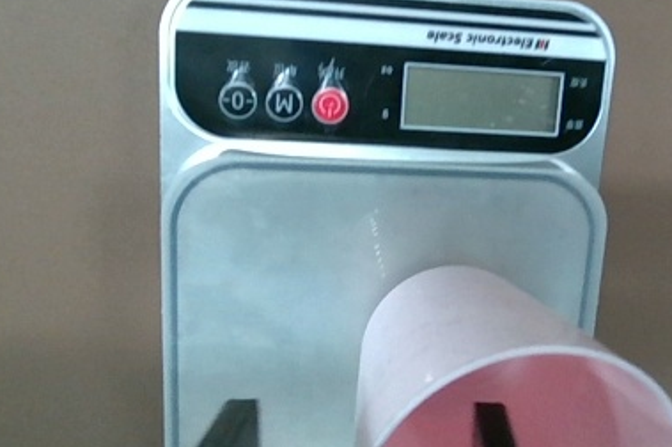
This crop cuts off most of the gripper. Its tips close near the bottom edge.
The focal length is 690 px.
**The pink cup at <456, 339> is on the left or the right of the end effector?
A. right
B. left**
A

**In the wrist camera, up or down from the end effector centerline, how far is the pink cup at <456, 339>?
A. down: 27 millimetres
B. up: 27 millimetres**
B

